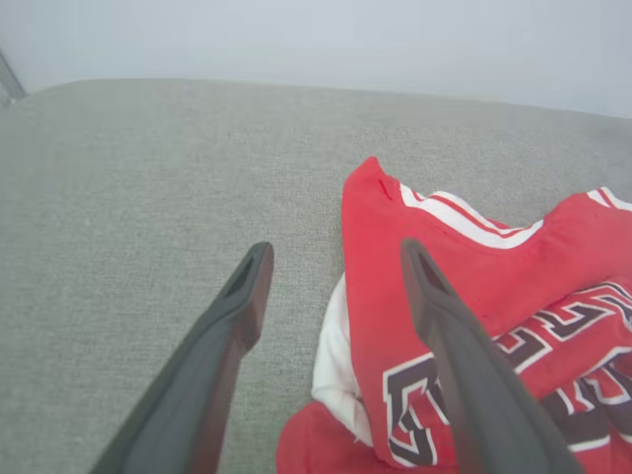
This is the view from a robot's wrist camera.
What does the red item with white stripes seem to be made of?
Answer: Fabric
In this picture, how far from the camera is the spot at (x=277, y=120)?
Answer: 337 mm.
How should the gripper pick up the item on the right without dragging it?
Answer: Pinch a fold and lift
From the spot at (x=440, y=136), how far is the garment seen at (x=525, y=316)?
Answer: 225 mm.
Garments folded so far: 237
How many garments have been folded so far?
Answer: 237 garments
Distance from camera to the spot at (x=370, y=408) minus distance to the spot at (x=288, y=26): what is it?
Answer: -358 mm.
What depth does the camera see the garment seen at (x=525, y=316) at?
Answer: 158 mm.
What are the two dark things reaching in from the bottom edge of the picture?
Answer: Gripper fingers
